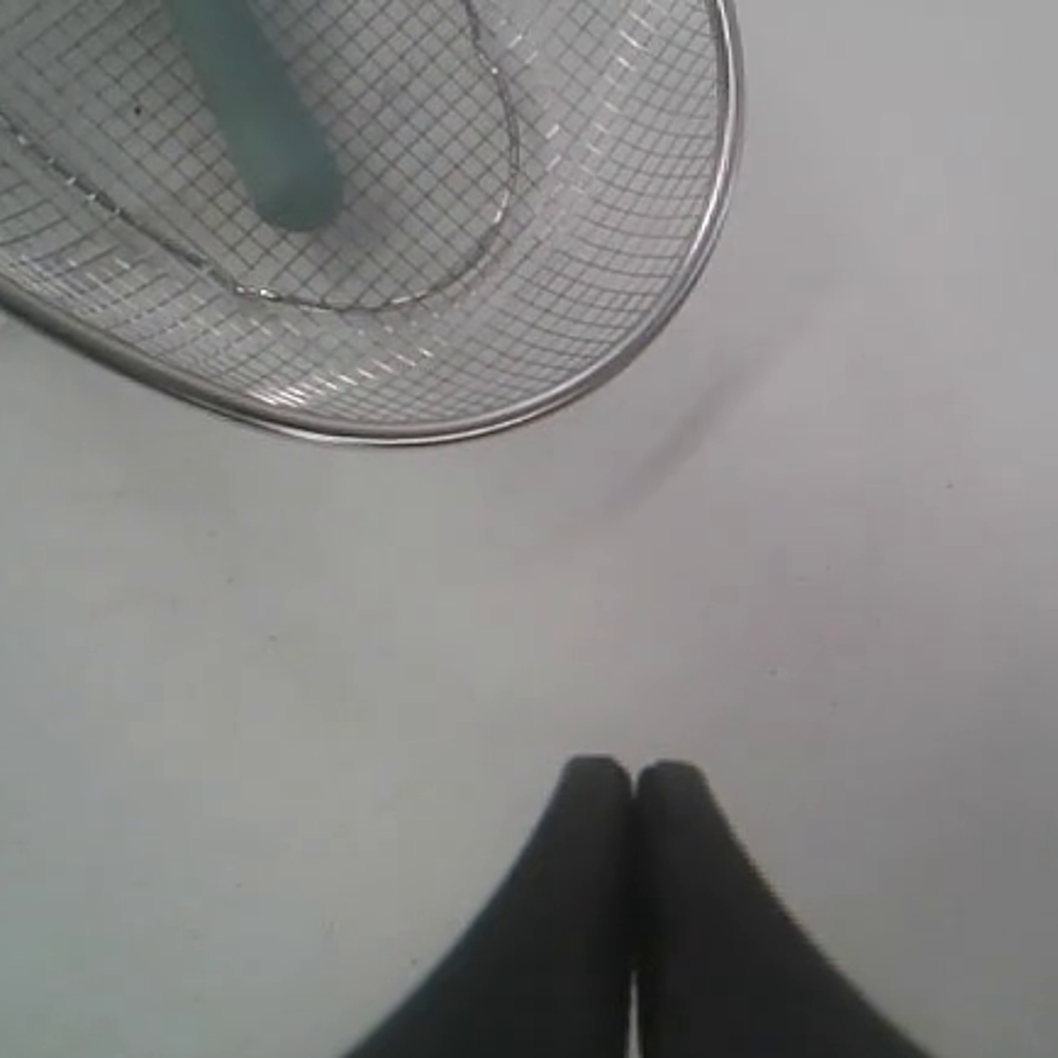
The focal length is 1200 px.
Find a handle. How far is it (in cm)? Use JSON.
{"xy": [276, 145], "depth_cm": 30.8}
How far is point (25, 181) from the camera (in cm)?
31.5
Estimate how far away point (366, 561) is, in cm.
33.8
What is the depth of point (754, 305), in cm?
38.3
